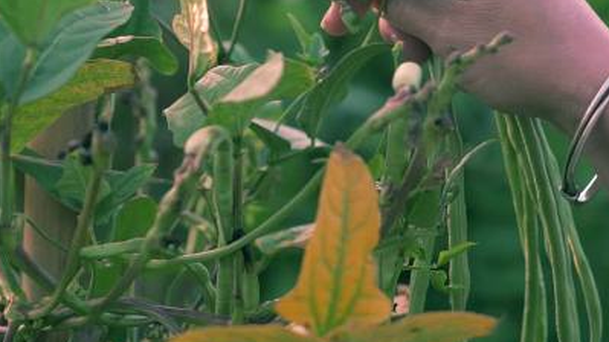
the leaf with brown spot near [341, 254] camera depth: 86 centimeters
the spot at [565, 34] depth from viewpoint: 115 centimeters
camera depth of the spot at [32, 77]: 90 centimeters
measured depth of the spot at [87, 84]: 102 centimeters
range to the spot at [17, 11]: 86 centimeters
est. distance the spot at [87, 84] to the leaf with brown spot near [341, 254]: 21 centimeters
